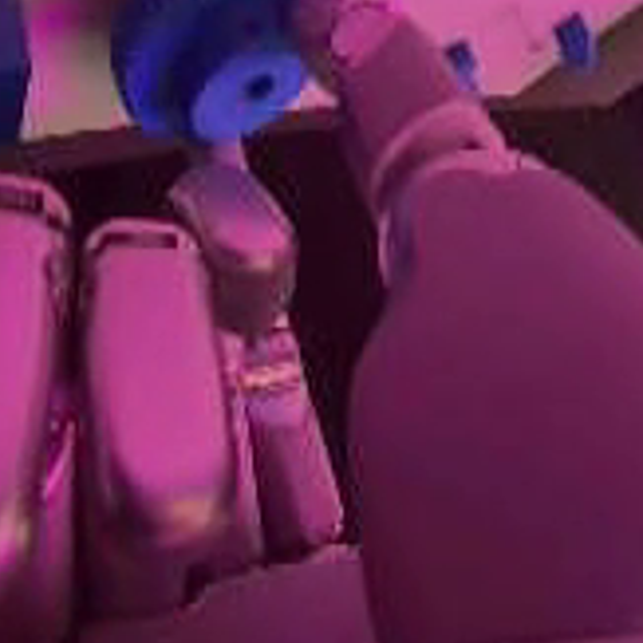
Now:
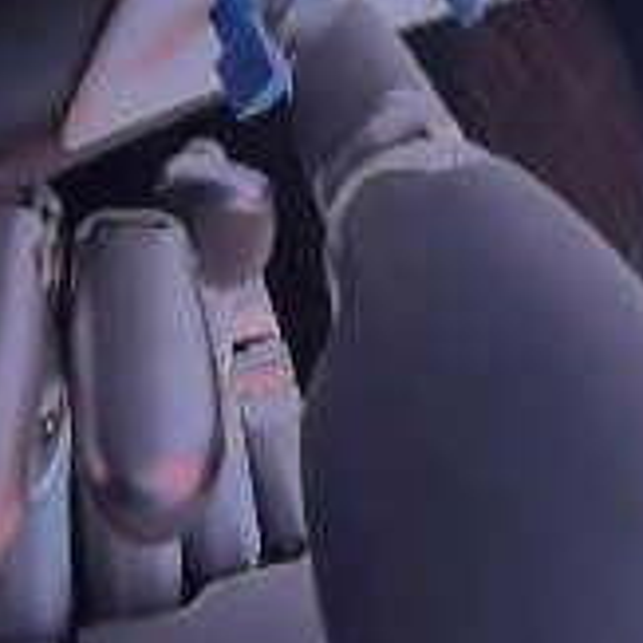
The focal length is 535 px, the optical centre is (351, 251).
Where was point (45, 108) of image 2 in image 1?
out of view
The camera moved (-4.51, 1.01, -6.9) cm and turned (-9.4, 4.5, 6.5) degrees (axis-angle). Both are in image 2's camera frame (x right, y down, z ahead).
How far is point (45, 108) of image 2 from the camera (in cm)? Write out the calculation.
Match in image 1: out of view, so can't triangulate
Depth ≈ 13.3 cm
